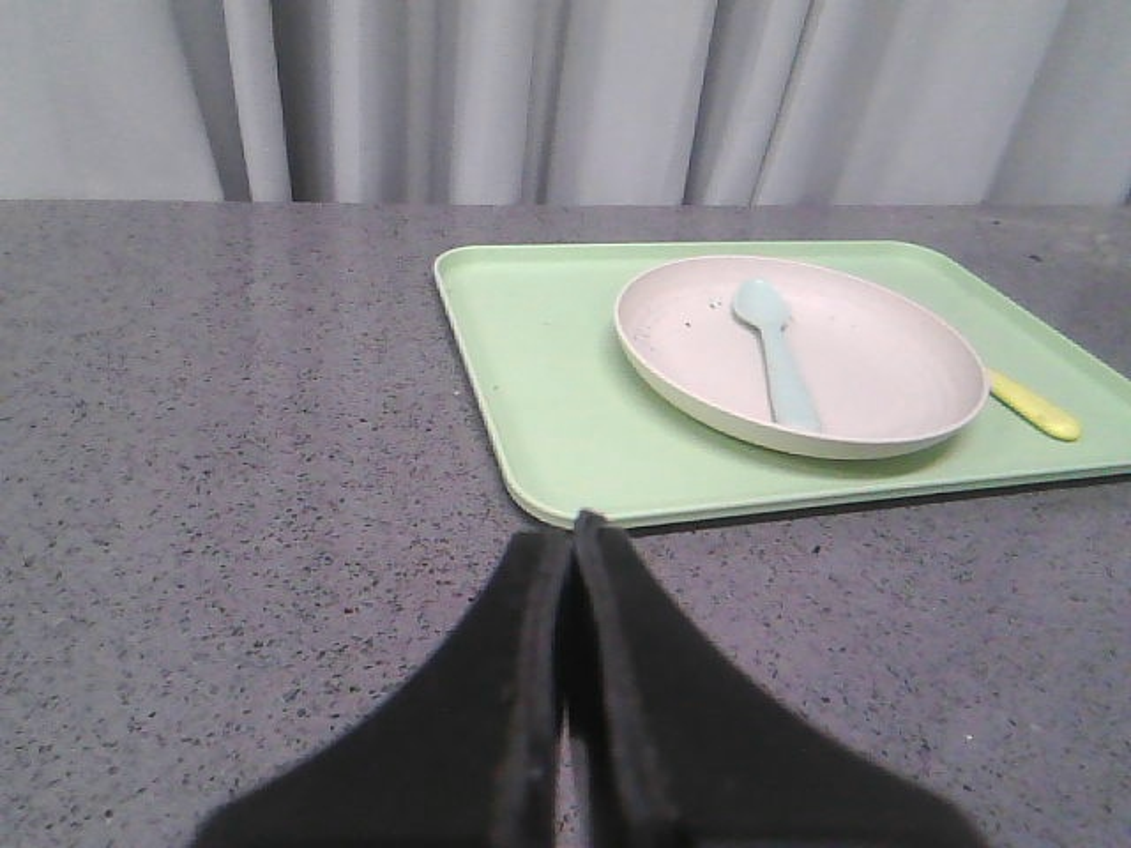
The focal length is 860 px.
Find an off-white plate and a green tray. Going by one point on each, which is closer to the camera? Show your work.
Off-white plate: pixel (893, 378), depth ~ 48.6 cm
Green tray: pixel (584, 437), depth ~ 41.8 cm
Comparison: 41.8 < 48.6
Closer to the camera: green tray
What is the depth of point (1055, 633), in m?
0.346
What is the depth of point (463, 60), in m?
0.625
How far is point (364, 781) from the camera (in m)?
0.063
